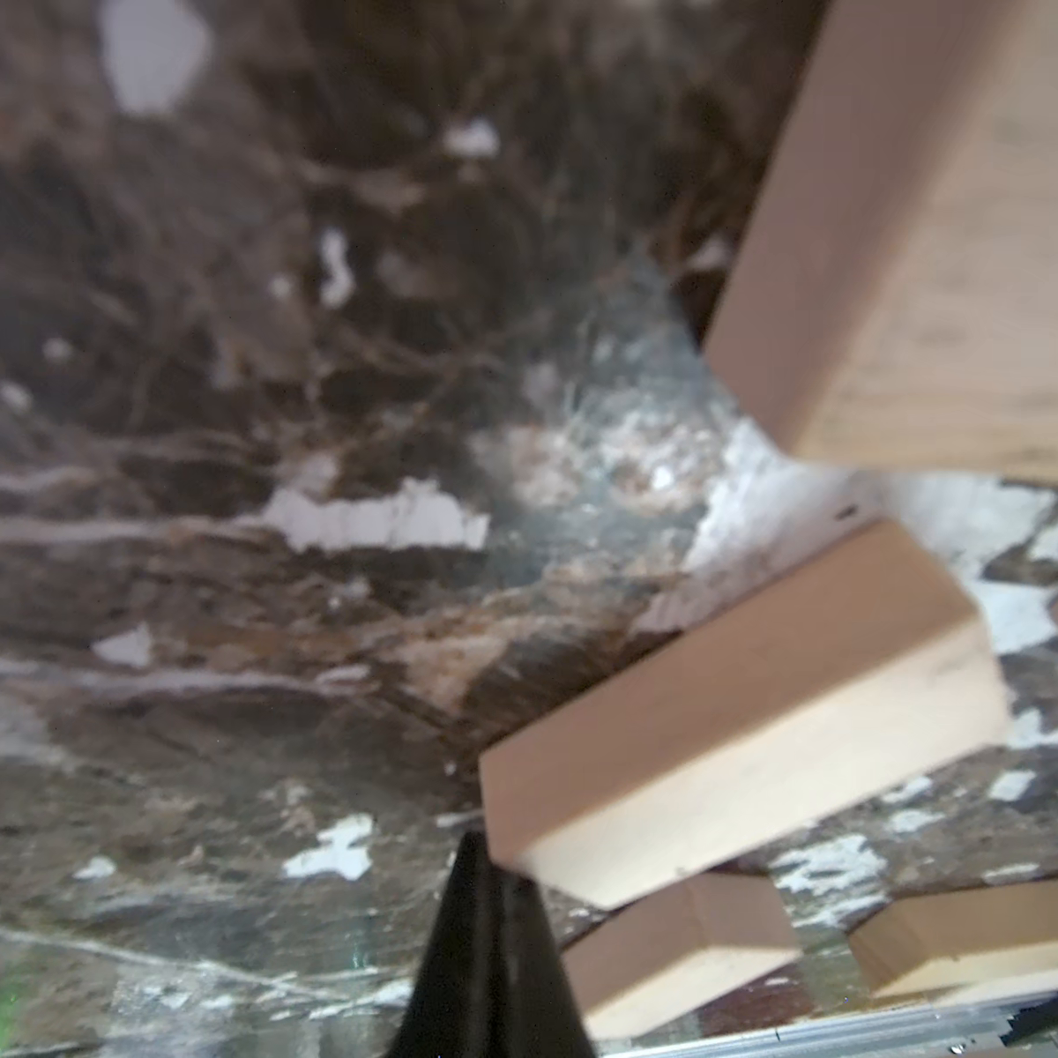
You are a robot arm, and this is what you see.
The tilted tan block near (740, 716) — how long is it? Estimated 6.0 centimeters.
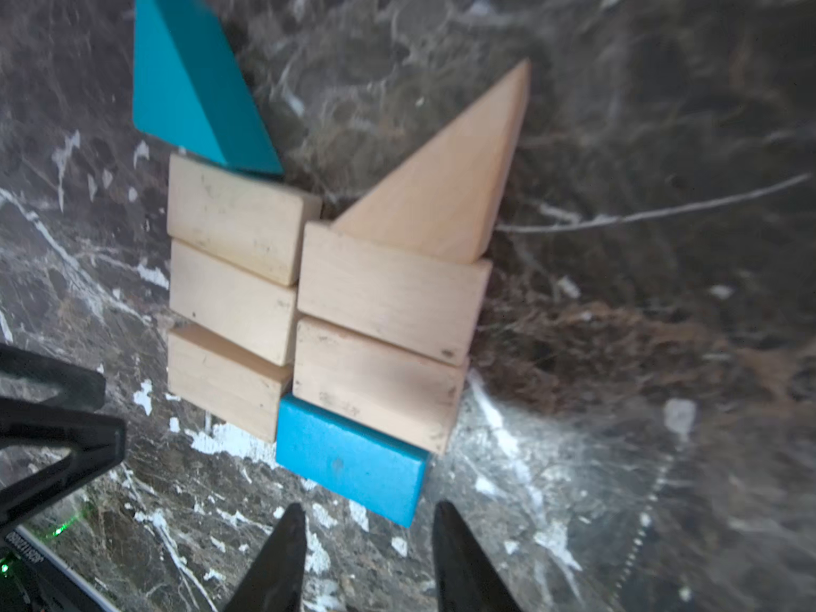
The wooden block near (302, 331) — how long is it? Estimated 6.1 centimeters.
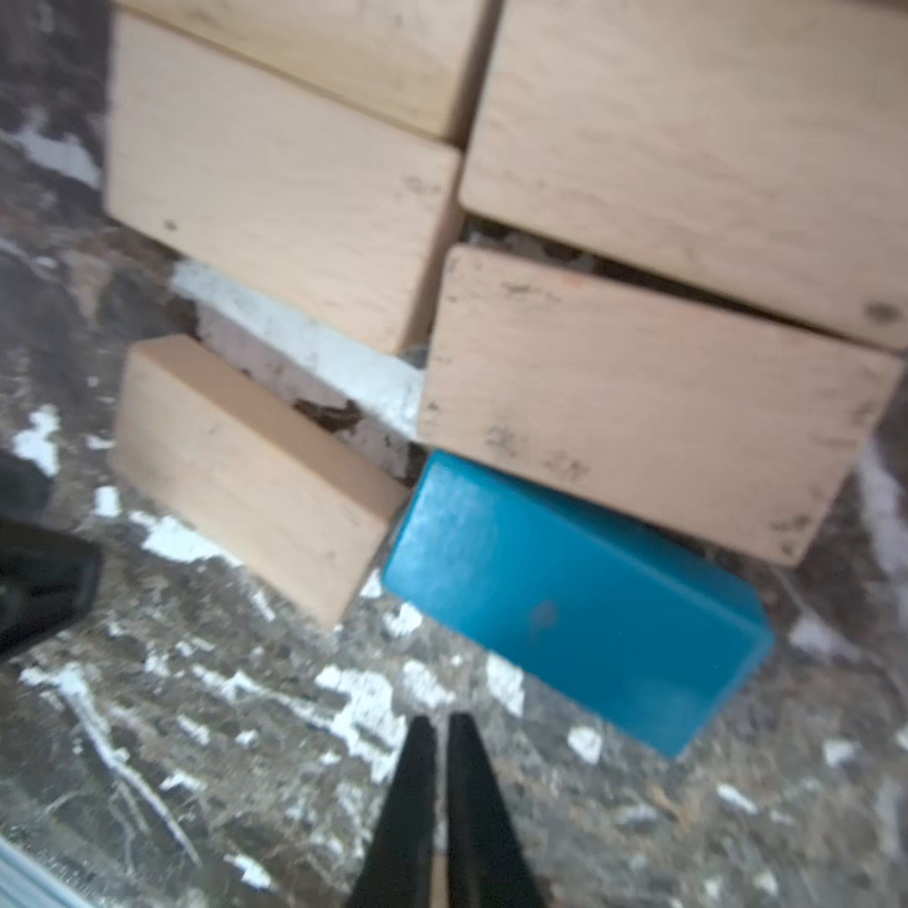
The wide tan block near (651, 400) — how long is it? Estimated 6.0 centimeters.
